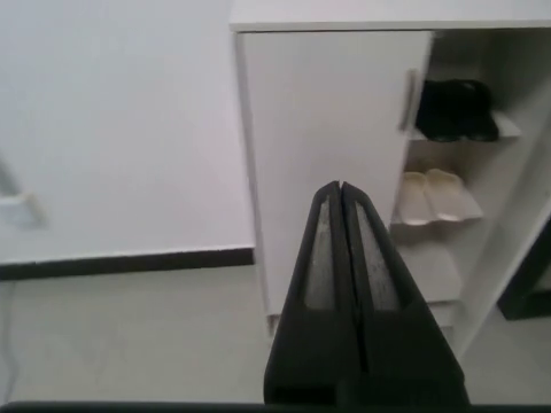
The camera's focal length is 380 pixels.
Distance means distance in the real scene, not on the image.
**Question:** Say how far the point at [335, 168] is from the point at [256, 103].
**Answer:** 152 millimetres.

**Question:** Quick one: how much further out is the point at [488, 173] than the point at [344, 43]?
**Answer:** 274 millimetres.

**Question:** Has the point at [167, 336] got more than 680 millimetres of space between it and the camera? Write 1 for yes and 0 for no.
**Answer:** 1

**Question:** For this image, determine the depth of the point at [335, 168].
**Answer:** 543 millimetres.

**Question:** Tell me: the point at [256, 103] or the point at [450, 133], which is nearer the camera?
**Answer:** The point at [256, 103].

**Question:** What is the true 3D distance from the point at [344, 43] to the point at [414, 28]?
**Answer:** 82 millimetres.

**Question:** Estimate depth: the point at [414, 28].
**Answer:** 418 millimetres.

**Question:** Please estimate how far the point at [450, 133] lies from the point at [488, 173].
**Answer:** 191 millimetres.

